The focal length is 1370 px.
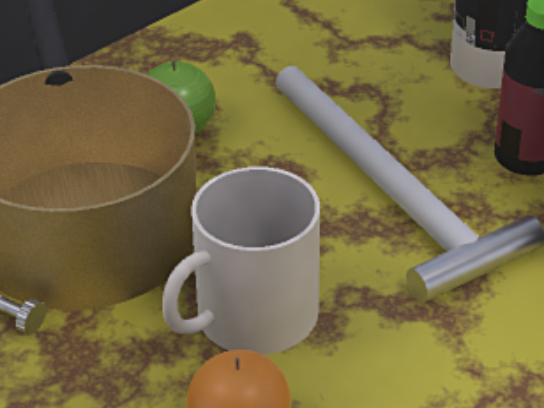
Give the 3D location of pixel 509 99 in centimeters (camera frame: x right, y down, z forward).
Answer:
(18.7, -8.2, 106.8)

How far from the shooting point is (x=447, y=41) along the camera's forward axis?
125.1 cm

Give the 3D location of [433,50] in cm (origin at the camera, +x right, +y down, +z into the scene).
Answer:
(14.7, -14.0, 124.0)

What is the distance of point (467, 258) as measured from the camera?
3.259 ft

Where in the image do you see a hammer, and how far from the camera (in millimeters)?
[415, 200], 1046 millimeters

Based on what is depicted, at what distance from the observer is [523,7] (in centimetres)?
114.3

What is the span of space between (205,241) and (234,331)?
0.247 ft

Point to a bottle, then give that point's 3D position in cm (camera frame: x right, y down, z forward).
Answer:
(534, 94), at (20.4, -8.5, 105.0)

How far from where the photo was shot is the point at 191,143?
0.986m

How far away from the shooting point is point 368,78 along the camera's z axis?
3.962ft

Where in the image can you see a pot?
(75,163)

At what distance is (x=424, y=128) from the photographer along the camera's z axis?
3.781 ft

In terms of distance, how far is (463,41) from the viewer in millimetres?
1181

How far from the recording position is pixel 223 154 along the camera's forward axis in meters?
1.129

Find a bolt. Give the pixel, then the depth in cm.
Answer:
[23, 313], 96.6 cm
